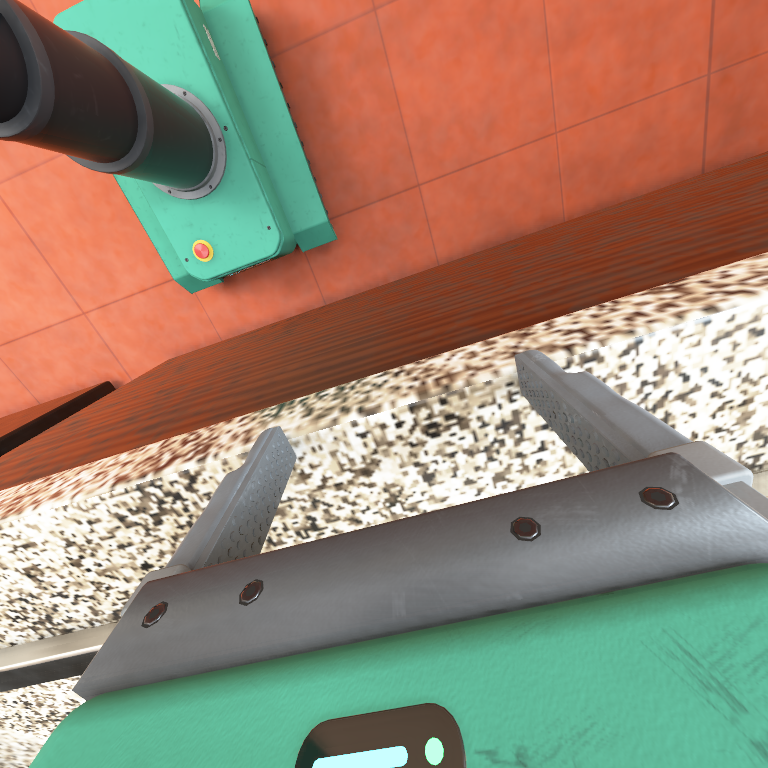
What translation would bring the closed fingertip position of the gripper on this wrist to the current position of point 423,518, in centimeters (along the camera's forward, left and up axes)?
(-9.0, -0.1, -1.4)

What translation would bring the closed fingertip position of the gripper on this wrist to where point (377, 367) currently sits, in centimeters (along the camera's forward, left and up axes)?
(23.2, 1.4, 3.1)

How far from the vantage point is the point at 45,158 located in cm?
89.1

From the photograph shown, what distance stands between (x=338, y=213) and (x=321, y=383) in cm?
74.3

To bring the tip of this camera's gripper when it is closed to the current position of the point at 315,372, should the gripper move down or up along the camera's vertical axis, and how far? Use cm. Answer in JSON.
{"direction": "up", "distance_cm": 2.8}

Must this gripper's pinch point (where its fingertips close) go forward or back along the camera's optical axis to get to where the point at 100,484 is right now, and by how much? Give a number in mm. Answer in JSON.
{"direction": "forward", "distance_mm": 36}

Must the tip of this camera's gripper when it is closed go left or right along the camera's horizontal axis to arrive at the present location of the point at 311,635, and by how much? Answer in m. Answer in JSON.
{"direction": "left", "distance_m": 0.017}

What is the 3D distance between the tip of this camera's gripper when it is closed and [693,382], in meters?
0.14

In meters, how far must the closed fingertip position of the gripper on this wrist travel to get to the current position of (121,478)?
0.17

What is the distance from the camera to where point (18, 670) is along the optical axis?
0.22 meters

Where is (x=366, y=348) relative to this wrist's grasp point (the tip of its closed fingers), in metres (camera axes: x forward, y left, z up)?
(0.314, 0.031, 0.063)

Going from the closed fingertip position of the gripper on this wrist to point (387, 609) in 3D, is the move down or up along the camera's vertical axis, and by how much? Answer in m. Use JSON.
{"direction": "down", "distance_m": 0.022}

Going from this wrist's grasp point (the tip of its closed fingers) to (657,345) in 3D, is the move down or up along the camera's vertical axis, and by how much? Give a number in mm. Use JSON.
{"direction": "up", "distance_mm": 29}

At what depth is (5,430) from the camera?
888 millimetres

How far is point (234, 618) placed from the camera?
0.06m

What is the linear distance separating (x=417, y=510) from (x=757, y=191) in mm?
784

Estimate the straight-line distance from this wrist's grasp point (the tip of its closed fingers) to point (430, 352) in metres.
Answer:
0.23

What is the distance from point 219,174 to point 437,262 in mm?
606

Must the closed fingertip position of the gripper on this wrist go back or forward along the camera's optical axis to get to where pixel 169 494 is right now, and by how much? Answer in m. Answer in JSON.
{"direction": "forward", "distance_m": 0.029}

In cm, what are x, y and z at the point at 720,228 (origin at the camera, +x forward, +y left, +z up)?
(42.5, -43.9, 20.3)
